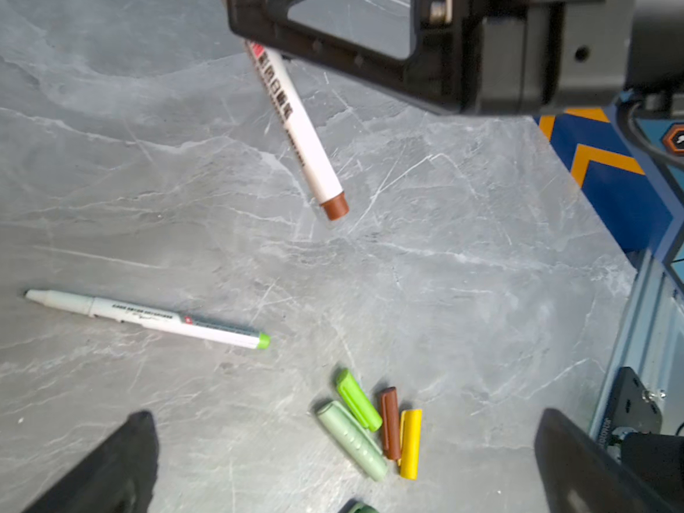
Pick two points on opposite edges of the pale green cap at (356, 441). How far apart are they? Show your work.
Actual size ≈ 6.3 cm
Edge pixels: (324, 405), (385, 474)
Size in pixels = √((385 - 324)² + (474 - 405)²) = 92 px
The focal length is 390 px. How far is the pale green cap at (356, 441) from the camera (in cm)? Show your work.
Distance = focal length × actual size / size in pixels = 390 × 6.3 / 92 = 26.7 cm
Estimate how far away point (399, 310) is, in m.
0.318
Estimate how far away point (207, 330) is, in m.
0.231
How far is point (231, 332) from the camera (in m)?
0.238
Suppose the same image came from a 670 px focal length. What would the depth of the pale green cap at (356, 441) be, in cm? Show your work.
Distance = focal length × actual size / size in pixels = 670 × 6.3 / 92 = 45.9 cm
